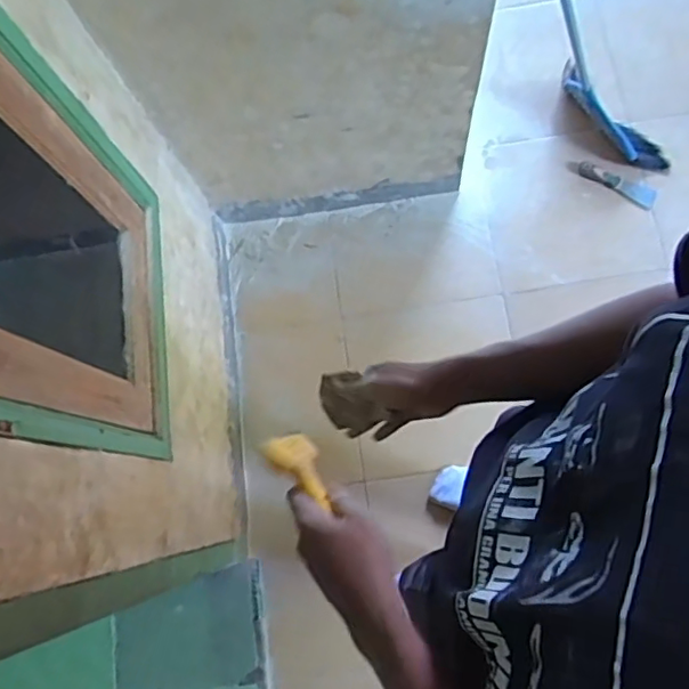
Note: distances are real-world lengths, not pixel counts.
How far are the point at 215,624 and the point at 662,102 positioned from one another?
1.64 metres

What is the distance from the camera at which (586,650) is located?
0.27 meters

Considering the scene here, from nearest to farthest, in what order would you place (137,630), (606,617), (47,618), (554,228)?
1. (606,617)
2. (47,618)
3. (137,630)
4. (554,228)

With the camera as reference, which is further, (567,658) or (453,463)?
(453,463)

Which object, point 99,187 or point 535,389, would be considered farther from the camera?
point 99,187

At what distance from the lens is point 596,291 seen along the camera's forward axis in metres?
1.53

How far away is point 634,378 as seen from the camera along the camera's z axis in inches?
12.91

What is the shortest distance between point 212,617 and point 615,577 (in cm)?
133.7

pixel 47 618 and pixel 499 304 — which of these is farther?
pixel 499 304

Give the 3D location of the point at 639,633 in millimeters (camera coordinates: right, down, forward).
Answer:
(114, 112, 249)

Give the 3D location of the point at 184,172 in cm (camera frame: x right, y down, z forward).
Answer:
(-34.8, -37.2, 139.7)

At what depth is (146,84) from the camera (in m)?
1.12

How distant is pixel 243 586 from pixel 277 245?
32.92 inches

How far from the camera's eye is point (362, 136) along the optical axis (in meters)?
1.33

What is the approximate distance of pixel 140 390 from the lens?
1.03 m

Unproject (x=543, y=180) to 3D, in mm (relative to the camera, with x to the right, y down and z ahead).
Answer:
(500, -411, 1616)

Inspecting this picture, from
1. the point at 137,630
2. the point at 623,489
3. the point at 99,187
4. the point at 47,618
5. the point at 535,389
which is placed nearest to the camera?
the point at 623,489

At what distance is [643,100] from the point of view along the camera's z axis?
5.229 ft

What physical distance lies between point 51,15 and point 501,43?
3.999ft

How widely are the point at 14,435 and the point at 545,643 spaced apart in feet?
1.78

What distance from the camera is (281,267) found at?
1.67 meters

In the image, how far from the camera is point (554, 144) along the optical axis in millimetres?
1630

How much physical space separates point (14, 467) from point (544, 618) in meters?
0.52
